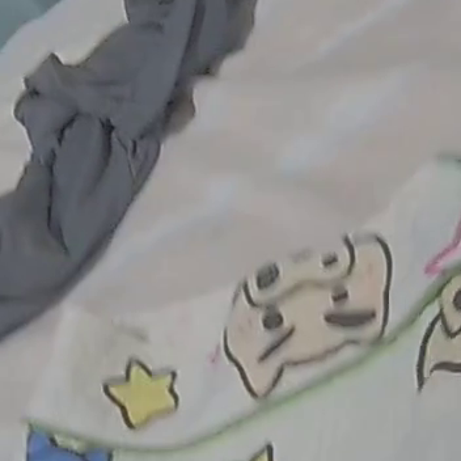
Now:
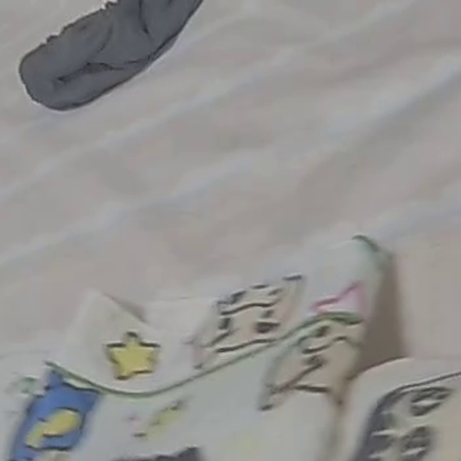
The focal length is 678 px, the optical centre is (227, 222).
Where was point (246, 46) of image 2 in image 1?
[215, 279]
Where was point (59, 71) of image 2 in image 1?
out of view
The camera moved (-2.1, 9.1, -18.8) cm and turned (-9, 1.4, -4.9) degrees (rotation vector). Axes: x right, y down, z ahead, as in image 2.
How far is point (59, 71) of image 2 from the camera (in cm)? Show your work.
In image 1: out of view, so can't triangulate
Depth by eye ≈ 49.6 cm
